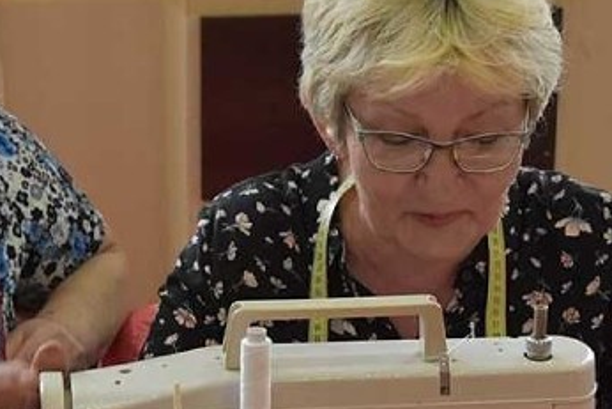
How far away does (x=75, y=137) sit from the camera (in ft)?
7.76

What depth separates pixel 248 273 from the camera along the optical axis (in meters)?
1.53

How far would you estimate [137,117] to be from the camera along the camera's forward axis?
2.37 meters

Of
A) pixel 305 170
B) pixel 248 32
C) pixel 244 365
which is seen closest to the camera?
pixel 244 365

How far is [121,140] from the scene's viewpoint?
238 centimetres

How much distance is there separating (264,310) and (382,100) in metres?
0.30

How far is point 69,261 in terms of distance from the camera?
1777 millimetres

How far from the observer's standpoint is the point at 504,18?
1.34m

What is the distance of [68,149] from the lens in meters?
2.37

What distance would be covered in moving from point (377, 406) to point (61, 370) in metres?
0.28

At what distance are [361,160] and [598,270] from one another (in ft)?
1.00

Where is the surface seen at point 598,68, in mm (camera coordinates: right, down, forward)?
(485, -225, 2460)

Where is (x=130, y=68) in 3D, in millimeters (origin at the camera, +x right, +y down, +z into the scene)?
(-282, -217, 2346)

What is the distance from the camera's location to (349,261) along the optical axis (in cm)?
153

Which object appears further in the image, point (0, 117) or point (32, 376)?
point (0, 117)

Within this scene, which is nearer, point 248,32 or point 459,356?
point 459,356

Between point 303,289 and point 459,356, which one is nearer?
point 459,356

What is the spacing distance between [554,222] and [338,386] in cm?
50

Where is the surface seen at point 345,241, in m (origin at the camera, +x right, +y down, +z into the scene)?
(0.04, 0.04, 1.53)

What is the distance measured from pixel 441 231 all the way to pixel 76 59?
3.55ft

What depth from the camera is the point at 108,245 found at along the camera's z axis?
184 cm

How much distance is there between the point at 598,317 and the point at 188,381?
1.84 feet

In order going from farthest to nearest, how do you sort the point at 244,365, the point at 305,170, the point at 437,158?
the point at 305,170 → the point at 437,158 → the point at 244,365
